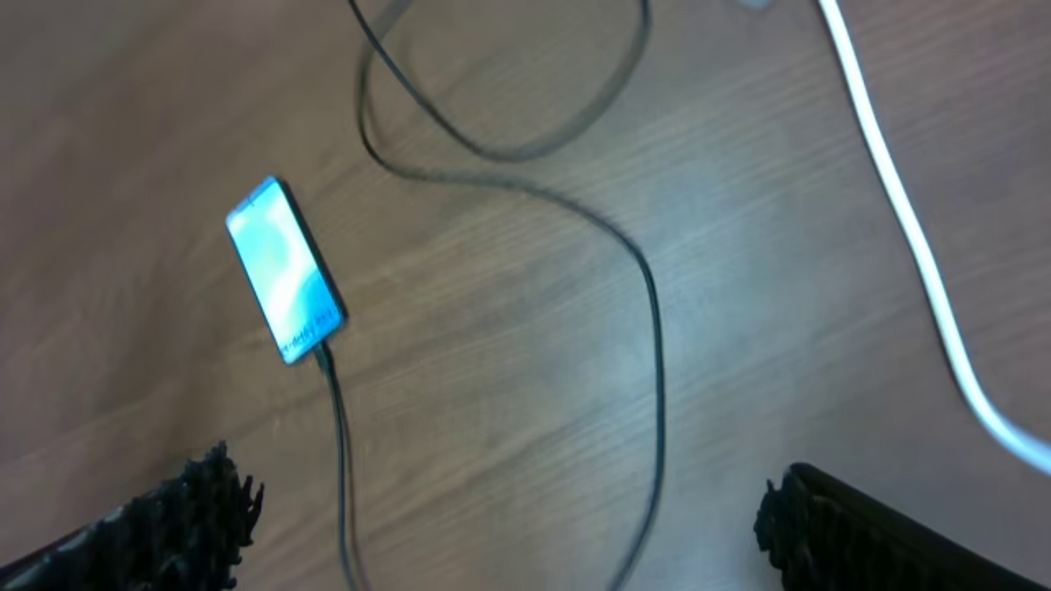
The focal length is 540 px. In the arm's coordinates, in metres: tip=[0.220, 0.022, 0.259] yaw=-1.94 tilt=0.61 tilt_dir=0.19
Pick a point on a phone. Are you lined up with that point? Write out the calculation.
Phone: at (289, 278)
Spot straight below the gripper: (667, 377)
Error right in the image ≈ -0.318 m
Error up in the image ≈ 0.075 m
Image right, in the arm's axes = (cos(yaw), sin(yaw)) = (cos(-1.94), sin(-1.94)) = (-0.361, -0.933)
Image up, in the arm's axes = (-sin(yaw), cos(yaw)) = (0.933, -0.361)
Move = error right * image right + error up * image up = -0.318 * (-0.361, -0.933) + 0.075 * (0.933, -0.361) = (0.185, 0.270) m
New position = tip + move = (0.220, 0.022) + (0.185, 0.270) = (0.405, 0.292) m
Distance to move = sqrt(0.185^2 + 0.270^2) = 0.327 m
Lined up (within 0.02 m)? 0.327 >= 0.02, so no
